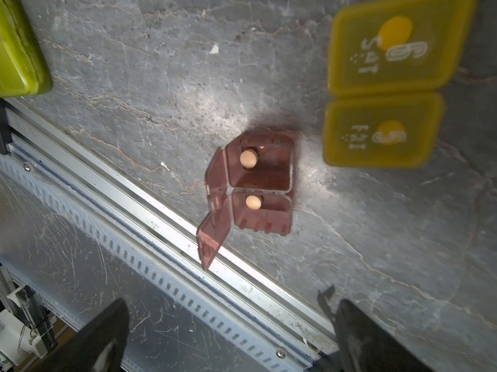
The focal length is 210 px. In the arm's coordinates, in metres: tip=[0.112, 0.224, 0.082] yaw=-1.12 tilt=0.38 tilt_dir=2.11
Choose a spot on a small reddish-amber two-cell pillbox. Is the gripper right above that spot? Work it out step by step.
Small reddish-amber two-cell pillbox: at (259, 185)
Going straight down, the gripper lands at: (266, 233)
Offset right in the image ≈ -0.007 m
Offset up in the image ≈ 0.032 m
Image right, in the arm's axes = (cos(yaw), sin(yaw)) = (cos(-1.12), sin(-1.12)) = (0.436, -0.900)
Image up, in the arm's axes = (-sin(yaw), cos(yaw)) = (0.900, 0.436)
Move = offset right · image right + offset up · image up = -0.007 · (0.436, -0.900) + 0.032 · (0.900, 0.436) = (0.026, 0.020) m
New position = tip + move = (0.112, 0.224) + (0.026, 0.020) = (0.138, 0.244) m
Distance to move = √(0.026² + 0.020²) = 0.033 m
Lined up (within 0.02 m)? 0.033 ≥ 0.02, so no
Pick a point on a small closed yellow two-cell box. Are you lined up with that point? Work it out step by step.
Small closed yellow two-cell box: at (384, 88)
Going straight down, the gripper lands at: (266, 233)
Offset right in the image ≈ 0.041 m
Offset up in the image ≈ 0.083 m
Image right, in the arm's axes = (cos(yaw), sin(yaw)) = (cos(-1.12), sin(-1.12)) = (0.436, -0.900)
Image up, in the arm's axes = (-sin(yaw), cos(yaw)) = (0.900, 0.436)
Move = offset right · image right + offset up · image up = 0.041 · (0.436, -0.900) + 0.083 · (0.900, 0.436) = (0.093, -0.001) m
New position = tip + move = (0.112, 0.224) + (0.093, -0.001) = (0.205, 0.223) m
Distance to move = √(0.093² + (-0.001)²) = 0.093 m
Lined up (within 0.02 m)? 0.093 ≥ 0.02, so no
